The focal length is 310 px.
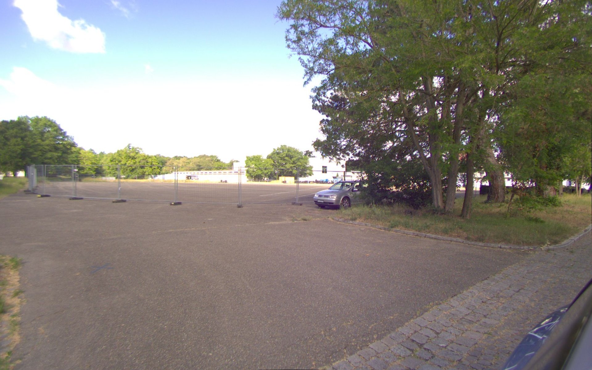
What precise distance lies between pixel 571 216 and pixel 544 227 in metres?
4.79

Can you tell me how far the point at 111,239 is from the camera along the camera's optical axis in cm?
722

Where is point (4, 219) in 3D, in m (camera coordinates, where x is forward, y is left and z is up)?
(10.06, 9.45, -1.18)

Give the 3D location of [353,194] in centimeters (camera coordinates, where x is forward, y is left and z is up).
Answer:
(1363, -275, -57)

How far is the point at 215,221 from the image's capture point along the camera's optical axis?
34.5 feet

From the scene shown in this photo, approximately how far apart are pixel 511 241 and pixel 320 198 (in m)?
8.61

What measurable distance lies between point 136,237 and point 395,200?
10.6m

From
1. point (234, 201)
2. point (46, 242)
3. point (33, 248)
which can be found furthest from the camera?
point (234, 201)

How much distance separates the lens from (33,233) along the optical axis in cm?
773

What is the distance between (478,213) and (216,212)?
11262mm

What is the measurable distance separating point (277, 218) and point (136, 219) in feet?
16.2

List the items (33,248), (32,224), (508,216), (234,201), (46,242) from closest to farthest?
1. (33,248)
2. (46,242)
3. (32,224)
4. (508,216)
5. (234,201)

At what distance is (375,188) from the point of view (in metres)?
14.4

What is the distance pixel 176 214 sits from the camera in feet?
39.3

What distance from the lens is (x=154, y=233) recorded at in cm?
806

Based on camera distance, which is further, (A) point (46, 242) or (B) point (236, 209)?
(B) point (236, 209)

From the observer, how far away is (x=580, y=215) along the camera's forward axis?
12.3 metres

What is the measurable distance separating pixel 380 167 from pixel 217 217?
256 inches

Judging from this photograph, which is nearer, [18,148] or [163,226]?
[163,226]

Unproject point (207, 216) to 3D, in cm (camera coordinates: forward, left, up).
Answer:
(1163, 323, -127)

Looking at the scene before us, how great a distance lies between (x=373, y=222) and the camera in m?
10.2

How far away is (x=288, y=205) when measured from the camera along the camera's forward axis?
1652 centimetres

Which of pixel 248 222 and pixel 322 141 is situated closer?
pixel 248 222
